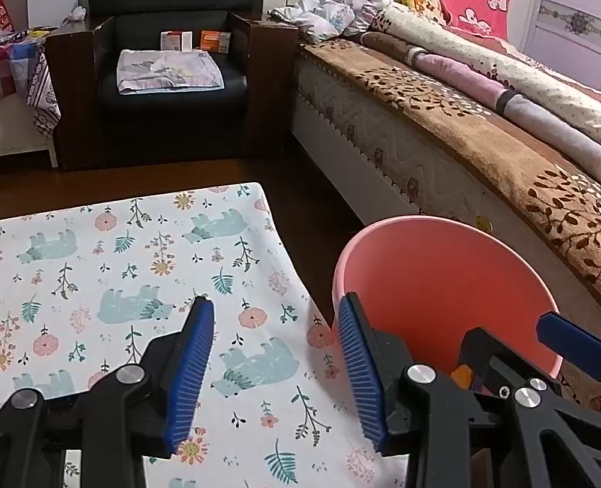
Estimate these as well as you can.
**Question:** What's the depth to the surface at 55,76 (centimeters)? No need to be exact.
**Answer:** It's about 94 cm away.

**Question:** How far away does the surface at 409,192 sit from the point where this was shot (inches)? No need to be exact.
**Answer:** Depth: 33 in.

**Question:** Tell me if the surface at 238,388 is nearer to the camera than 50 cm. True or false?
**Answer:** True.

